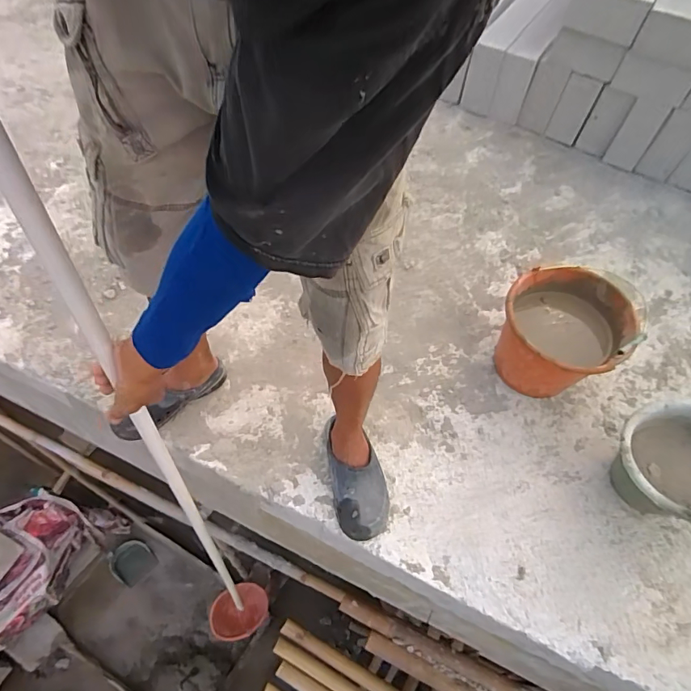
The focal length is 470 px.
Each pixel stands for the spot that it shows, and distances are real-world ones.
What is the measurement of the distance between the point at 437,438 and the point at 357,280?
0.609 meters

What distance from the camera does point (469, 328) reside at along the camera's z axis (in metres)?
1.226

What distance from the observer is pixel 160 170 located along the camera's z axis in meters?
0.583

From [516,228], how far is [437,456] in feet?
2.495

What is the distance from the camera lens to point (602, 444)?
107.0 cm

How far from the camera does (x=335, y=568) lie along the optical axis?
1.111 metres

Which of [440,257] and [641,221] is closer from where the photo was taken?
[440,257]

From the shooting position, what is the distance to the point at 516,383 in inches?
43.73

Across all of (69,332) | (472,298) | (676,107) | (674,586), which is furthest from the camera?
(676,107)

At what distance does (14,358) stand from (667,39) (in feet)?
5.936

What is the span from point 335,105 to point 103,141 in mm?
427

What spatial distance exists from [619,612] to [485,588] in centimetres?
26.8

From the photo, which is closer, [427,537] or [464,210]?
[427,537]

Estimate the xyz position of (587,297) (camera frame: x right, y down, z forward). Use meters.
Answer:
(0.540, -0.094, 1.102)

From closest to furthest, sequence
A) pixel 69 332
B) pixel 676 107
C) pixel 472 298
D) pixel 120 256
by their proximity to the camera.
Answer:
pixel 120 256 < pixel 69 332 < pixel 472 298 < pixel 676 107

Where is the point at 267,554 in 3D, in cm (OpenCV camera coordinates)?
(-35.4, 94.6, 196.5)

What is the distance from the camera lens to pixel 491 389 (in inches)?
45.02

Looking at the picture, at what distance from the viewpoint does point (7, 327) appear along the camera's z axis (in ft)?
3.683

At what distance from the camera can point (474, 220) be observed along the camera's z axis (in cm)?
144.6

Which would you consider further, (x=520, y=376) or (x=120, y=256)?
(x=520, y=376)

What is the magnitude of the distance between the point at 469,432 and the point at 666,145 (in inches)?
43.54

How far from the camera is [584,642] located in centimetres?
84.9

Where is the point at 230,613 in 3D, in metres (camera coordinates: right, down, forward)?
(-0.506, 1.184, 1.884)
